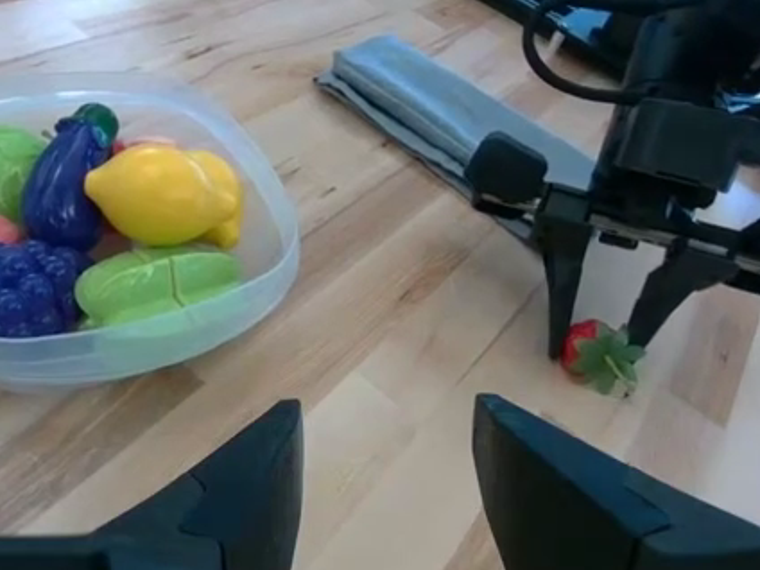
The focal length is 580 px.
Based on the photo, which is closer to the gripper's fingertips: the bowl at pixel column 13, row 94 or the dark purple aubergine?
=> dark purple aubergine
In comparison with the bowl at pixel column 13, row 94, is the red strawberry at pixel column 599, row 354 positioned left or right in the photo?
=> right
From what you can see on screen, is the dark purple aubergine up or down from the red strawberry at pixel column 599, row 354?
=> up
